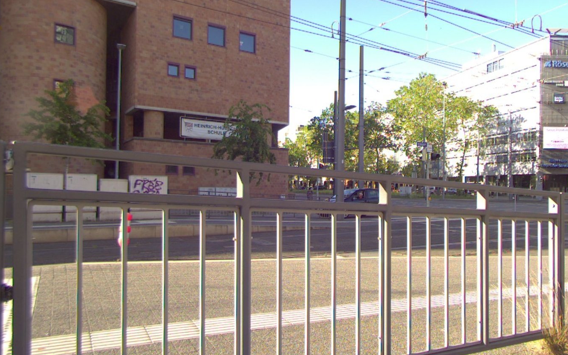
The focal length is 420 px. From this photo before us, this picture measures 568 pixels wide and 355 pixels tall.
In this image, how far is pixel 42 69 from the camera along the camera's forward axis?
25.9 metres

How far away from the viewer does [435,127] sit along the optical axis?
63923mm

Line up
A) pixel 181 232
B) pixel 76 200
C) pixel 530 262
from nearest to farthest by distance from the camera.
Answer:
pixel 530 262 → pixel 181 232 → pixel 76 200

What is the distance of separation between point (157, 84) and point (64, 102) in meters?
8.50

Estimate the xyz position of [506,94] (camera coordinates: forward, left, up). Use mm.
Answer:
(70561, -38600, 13838)

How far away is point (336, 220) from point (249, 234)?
4.72m

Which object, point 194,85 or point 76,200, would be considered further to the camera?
point 194,85

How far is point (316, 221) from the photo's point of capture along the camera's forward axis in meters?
14.1

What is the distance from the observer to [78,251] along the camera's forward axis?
825 centimetres

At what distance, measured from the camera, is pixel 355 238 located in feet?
34.5

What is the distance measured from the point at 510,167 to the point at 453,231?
6638 centimetres

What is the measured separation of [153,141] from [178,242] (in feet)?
68.6

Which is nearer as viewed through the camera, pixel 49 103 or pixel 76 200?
pixel 76 200

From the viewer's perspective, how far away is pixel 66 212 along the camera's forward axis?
12531 mm

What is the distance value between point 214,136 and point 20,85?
1223cm

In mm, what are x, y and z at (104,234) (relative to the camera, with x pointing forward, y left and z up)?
(10494, 4401, -1340)

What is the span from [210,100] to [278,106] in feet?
19.2

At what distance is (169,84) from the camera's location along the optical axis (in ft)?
97.6

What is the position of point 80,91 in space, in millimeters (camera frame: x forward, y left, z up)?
(27111, 12866, 5237)

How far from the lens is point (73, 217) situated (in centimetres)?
1266

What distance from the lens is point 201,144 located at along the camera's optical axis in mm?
30857

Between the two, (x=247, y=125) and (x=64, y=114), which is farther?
(x=247, y=125)

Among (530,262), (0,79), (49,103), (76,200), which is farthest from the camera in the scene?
(0,79)
